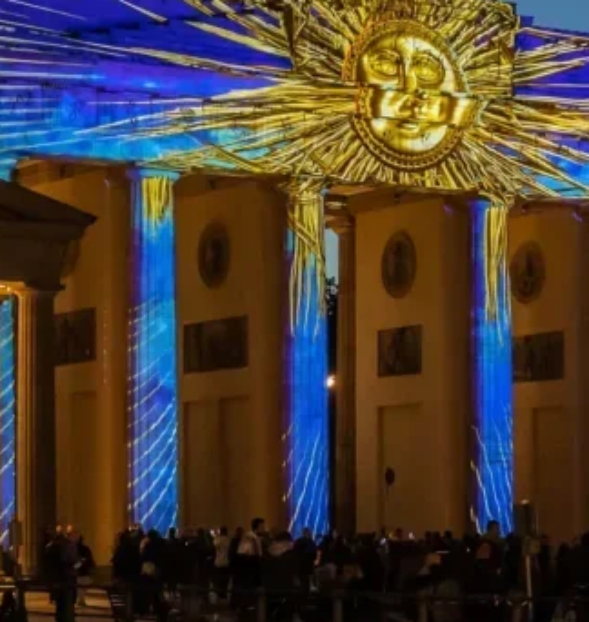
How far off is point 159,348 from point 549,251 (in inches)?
561

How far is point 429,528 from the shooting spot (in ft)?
217

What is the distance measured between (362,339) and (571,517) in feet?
23.7

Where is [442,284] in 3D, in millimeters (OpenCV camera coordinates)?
(3720, -660, 66038)

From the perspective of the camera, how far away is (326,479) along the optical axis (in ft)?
205

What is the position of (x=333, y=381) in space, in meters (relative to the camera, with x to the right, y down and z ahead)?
(1.14, 2.05, 77.10)

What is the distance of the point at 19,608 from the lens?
3601 cm

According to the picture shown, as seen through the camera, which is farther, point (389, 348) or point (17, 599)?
point (389, 348)

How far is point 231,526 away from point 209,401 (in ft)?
10.5

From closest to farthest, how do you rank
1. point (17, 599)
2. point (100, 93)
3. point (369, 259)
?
point (17, 599) < point (100, 93) < point (369, 259)

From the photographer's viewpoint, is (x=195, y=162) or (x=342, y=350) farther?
(x=342, y=350)

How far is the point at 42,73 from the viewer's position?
57.6m

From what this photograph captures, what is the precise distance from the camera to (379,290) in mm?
69138

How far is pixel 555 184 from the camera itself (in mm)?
66371

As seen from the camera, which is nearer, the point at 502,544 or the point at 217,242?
the point at 502,544

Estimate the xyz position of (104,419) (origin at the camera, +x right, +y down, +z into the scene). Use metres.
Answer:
(-4.32, 2.45, 60.04)

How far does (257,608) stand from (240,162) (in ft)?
91.1

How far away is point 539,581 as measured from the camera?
37.1 meters

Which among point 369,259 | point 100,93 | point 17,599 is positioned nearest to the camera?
point 17,599

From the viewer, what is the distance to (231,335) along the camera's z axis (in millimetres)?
64506

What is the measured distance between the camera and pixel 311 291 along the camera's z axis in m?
62.5

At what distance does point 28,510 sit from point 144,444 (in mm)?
6842

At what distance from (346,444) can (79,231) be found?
21873 millimetres
